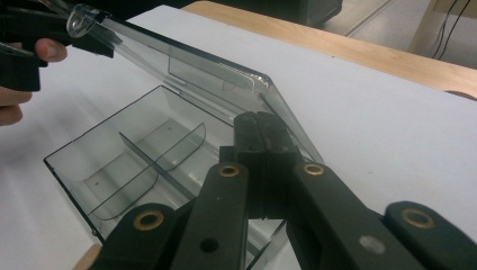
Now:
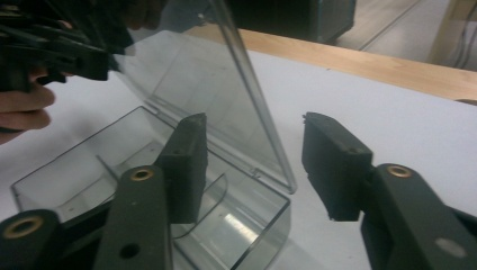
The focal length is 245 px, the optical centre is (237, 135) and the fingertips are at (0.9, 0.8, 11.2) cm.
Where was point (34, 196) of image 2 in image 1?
[63, 170]
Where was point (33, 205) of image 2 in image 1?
[65, 178]
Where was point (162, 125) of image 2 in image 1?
[185, 104]
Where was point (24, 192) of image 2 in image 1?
[54, 166]
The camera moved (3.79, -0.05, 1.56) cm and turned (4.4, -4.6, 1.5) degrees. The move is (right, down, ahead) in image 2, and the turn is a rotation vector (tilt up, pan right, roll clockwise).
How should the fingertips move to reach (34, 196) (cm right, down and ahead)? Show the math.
Same point in image 1: (63, 170)
Lens distortion: small
Corrected for the turn = (63, 170) rotated by (-4.4, 4.6, -1.5) degrees = (90, 191)
Shift in x = 90 - 34 = 56 px
Pixels from centre = 90 - 237 = -147 px
Depth = (focal length * move right - pixels from centre * move ahead) / shift = (245 * 3.79 - (-147) * 1.56) / 56 = (928.55 - (-229.32)) / 56 = 1157.87 / 56 = 20.7 cm
Right of the camera ~ -17.4 cm
Down from the camera ~ 5.2 cm
From the fingertips = (right, down, depth) - fingertips = (-17.4, 5.2, 20.7) - (0.9, 0.8, 11.2) = (-18.3, 4.4, 9.5) cm
Between the fingers? no
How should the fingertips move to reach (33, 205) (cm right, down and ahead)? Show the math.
Same point in image 1: (65, 178)
Lens distortion: small
Corrected for the turn = (65, 178) rotated by (-4.4, 4.6, -1.5) degrees = (92, 199)
Shift in x = 92 - 33 = 59 px
Pixels from centre = 92 - 237 = -145 px
Depth = (focal length * move right - pixels from centre * move ahead) / shift = (245 * 3.79 - (-145) * 1.56) / 59 = (928.55 - (-226.2)) / 59 = 1154.75 / 59 = 19.6 cm
Right of the camera ~ -16.5 cm
Down from the camera ~ 5.7 cm
From the fingertips = (right, down, depth) - fingertips = (-16.5, 5.7, 19.6) - (0.9, 0.8, 11.2) = (-17.4, 4.9, 8.4) cm
Between the fingers? no
